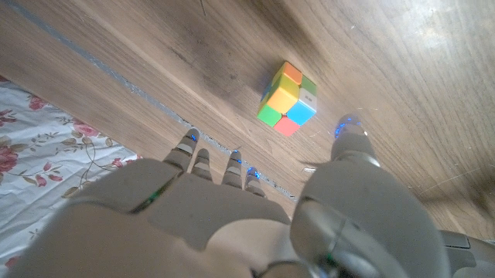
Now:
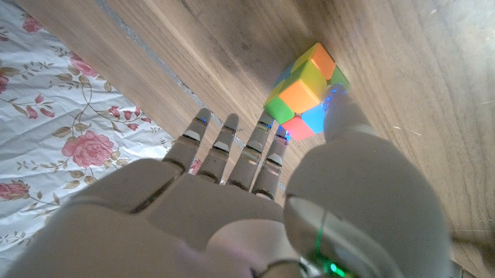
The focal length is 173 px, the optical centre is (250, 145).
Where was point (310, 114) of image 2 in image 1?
[293, 111]
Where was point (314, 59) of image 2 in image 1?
[286, 72]
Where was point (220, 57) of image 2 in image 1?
[213, 89]
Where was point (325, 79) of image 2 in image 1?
[297, 85]
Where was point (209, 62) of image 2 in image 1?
[205, 96]
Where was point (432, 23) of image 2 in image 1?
[354, 34]
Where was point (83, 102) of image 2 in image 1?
[88, 160]
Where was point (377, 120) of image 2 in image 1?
[344, 107]
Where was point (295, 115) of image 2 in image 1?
[281, 115]
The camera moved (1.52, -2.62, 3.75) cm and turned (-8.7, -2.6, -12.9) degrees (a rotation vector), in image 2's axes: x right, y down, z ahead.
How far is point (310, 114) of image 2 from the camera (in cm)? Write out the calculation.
Match in image 1: (293, 111)
Lens distortion: small
Corrected for the turn = (293, 111) rotated by (8.7, 2.6, 12.9) degrees = (313, 94)
Disparity in y = 94 - 114 = -20 px
Pixels from centre = 94 - 145 = -51 px
Depth = (focal length * move down - pixels from centre * move ahead) / disparity = (173 * (-2.62) - (-51) * 3.75) / (-20) = (-453.26 - (-191.25)) / (-20) = -262.01 / (-20) = 13.1 cm
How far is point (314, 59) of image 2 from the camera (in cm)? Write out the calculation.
Match in image 1: (286, 72)
Lens distortion: small, but non-square pixels can throw off triangulation
Depth by eye ≈ 12.7 cm
